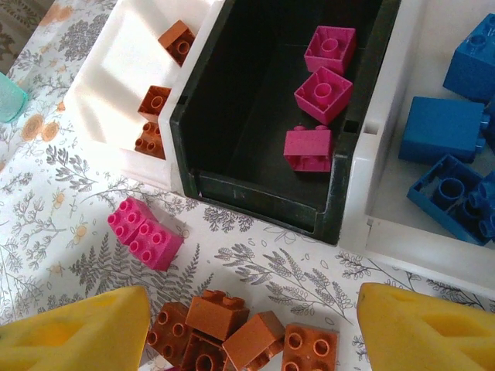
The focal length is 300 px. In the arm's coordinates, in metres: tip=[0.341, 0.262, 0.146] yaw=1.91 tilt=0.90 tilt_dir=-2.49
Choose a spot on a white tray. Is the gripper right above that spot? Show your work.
White tray: at (387, 224)
Where the gripper would land: (321, 305)
Error right in the image ~ 0.048 m
Error up in the image ~ 0.039 m
Image right, in the arm's axes = (cos(yaw), sin(yaw)) = (cos(1.91), sin(1.91)) = (-0.333, 0.943)
Image up, in the arm's axes = (-sin(yaw), cos(yaw)) = (-0.943, -0.333)
Move = error right * image right + error up * image up = 0.048 * (-0.333, 0.943) + 0.039 * (-0.943, -0.333) = (-0.053, 0.032) m
New position = tip + move = (0.341, 0.262) + (-0.053, 0.032) = (0.288, 0.294) m
Length of the move = sqrt((-0.053)**2 + 0.032**2) = 0.062 m
Lined up (within 0.02 m)? 0.062 >= 0.02, so no
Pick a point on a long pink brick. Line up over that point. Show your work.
Long pink brick: at (145, 231)
Where the gripper would land: (321, 305)
Error right in the image ~ -0.137 m
Error up in the image ~ 0.061 m
Image right, in the arm's axes = (cos(yaw), sin(yaw)) = (cos(1.91), sin(1.91)) = (-0.333, 0.943)
Image up, in the arm's axes = (-sin(yaw), cos(yaw)) = (-0.943, -0.333)
Move = error right * image right + error up * image up = -0.137 * (-0.333, 0.943) + 0.061 * (-0.943, -0.333) = (-0.012, -0.150) m
New position = tip + move = (0.341, 0.262) + (-0.012, -0.150) = (0.329, 0.112) m
Length of the move = sqrt((-0.012)**2 + (-0.150)**2) = 0.150 m
Lined up before the move (within 0.02 m)? 0.150 >= 0.02, so no
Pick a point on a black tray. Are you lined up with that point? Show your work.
Black tray: at (255, 192)
Where the gripper would land: (321, 305)
Error right in the image ~ -0.027 m
Error up in the image ~ 0.070 m
Image right, in the arm's axes = (cos(yaw), sin(yaw)) = (cos(1.91), sin(1.91)) = (-0.333, 0.943)
Image up, in the arm's axes = (-sin(yaw), cos(yaw)) = (-0.943, -0.333)
Move = error right * image right + error up * image up = -0.027 * (-0.333, 0.943) + 0.070 * (-0.943, -0.333) = (-0.057, -0.049) m
New position = tip + move = (0.341, 0.262) + (-0.057, -0.049) = (0.284, 0.213) m
Length of the move = sqrt((-0.057)**2 + (-0.049)**2) = 0.075 m
Lined up (within 0.02 m)? 0.075 >= 0.02, so no
